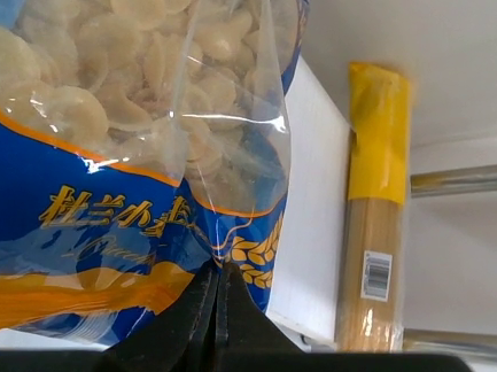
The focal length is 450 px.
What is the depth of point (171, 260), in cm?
14.0
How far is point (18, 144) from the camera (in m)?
0.09
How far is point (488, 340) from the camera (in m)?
0.37
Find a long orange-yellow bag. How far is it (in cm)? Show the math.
Pixel: (372, 207)
Edge pixels: (346, 206), (406, 208)
Apparent span = sqrt((406 - 346)**2 + (208 - 206)**2) = 60 px
True span ~ 5.1 cm
Depth = focal length * true span / apparent span = 450 * 5.1 / 60 = 38.2 cm
